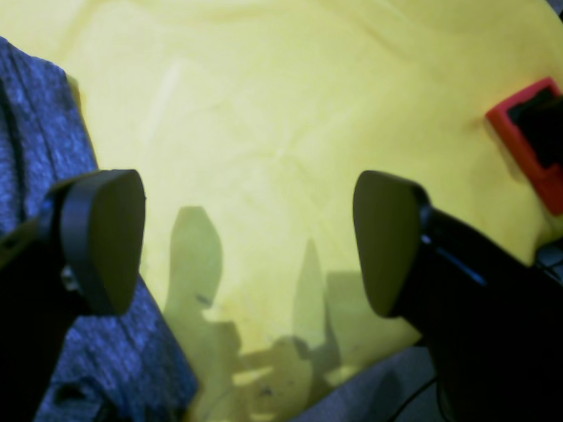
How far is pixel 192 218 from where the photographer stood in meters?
0.173

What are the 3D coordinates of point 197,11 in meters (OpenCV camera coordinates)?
(-0.044, -0.104, 0.178)

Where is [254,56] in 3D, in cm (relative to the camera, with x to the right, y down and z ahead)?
(-1.4, -8.0, 17.9)

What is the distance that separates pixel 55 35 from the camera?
175 millimetres

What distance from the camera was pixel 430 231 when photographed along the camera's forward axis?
0.235 ft

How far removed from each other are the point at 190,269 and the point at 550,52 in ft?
0.717

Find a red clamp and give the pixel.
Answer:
(534, 149)

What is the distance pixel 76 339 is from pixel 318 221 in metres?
0.133

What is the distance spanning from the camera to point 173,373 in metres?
0.166

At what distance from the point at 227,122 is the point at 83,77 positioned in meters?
0.079

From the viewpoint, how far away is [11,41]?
0.571 feet

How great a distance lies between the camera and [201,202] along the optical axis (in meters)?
0.173

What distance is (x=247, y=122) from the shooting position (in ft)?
0.579

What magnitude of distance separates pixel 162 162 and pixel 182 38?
0.065 m

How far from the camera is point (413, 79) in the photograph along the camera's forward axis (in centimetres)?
18.2
